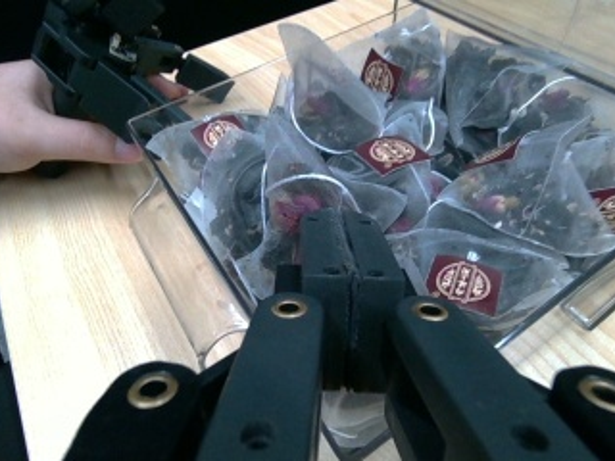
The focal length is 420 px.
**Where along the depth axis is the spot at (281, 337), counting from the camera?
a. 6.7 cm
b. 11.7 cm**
a.

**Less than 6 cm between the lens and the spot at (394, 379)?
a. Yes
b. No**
b.

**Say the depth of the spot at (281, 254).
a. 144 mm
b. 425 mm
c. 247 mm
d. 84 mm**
a.

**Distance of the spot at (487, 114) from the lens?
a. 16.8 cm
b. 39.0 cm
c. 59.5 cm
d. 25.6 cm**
a.

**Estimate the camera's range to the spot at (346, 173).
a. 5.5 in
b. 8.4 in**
a.

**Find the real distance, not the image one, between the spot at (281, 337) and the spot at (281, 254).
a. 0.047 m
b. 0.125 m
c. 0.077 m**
c.

